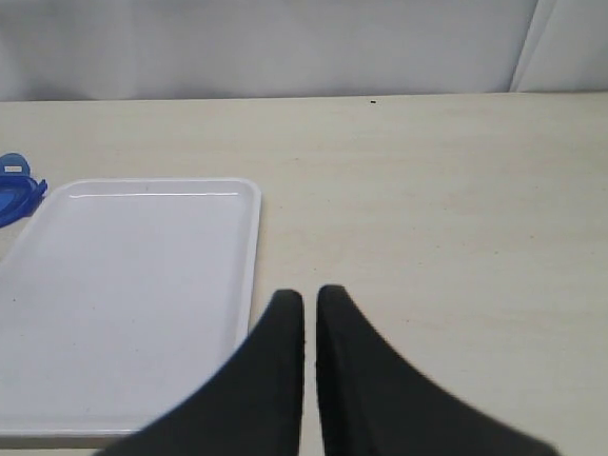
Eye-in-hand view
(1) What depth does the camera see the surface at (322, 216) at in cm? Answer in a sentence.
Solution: The photo places the surface at (322, 216) at a depth of 47.4 cm.
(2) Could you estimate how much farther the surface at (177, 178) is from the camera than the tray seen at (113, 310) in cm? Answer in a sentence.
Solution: The extra depth of the surface at (177, 178) over the tray seen at (113, 310) is 12.0 cm.
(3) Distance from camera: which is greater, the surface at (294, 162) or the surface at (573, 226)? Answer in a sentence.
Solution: Of the surface at (294, 162) and the surface at (573, 226), the one farther from the camera is the surface at (294, 162).
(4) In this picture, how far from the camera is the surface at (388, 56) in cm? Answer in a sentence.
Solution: The z-distance from the camera to the surface at (388, 56) is 66.1 cm.
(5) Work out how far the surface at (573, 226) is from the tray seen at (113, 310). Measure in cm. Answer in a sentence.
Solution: The distance of the surface at (573, 226) from the tray seen at (113, 310) is about 38.9 cm.
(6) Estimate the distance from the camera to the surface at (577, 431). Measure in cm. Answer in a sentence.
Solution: The surface at (577, 431) has a depth from the camera of 31.2 cm.
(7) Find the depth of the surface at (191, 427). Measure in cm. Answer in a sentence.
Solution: From the lens, the surface at (191, 427) is about 6.3 cm away.
